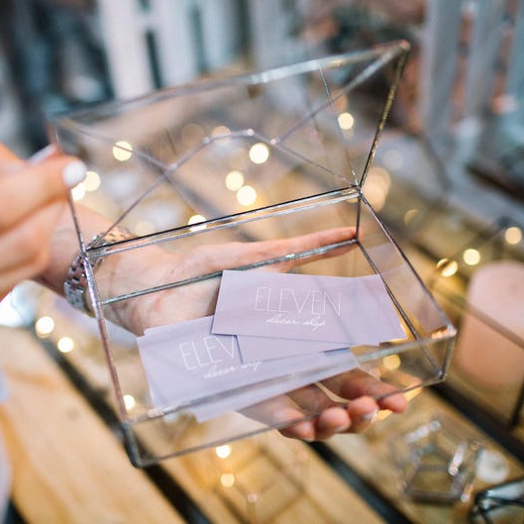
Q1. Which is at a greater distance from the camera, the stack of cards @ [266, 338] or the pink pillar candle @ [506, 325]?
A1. the pink pillar candle

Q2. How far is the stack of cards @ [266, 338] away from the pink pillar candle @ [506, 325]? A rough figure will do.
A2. around 18cm

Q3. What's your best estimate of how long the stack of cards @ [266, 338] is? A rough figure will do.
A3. around 13cm

